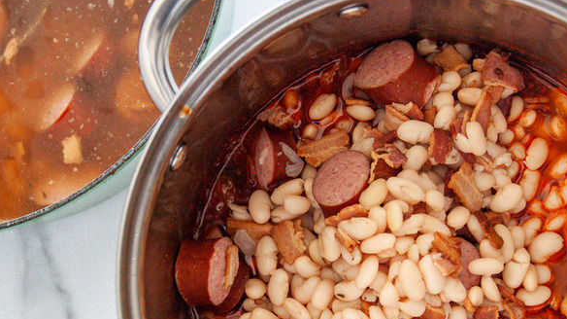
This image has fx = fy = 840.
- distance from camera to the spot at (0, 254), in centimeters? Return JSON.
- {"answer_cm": 50.9}
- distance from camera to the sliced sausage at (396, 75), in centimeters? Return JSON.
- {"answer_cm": 41.5}
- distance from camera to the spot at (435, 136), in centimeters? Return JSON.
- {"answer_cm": 41.7}
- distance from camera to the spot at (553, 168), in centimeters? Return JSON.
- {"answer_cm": 42.2}
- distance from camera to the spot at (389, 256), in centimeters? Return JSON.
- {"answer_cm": 42.0}
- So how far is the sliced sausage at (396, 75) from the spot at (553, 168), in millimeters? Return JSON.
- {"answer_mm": 93}
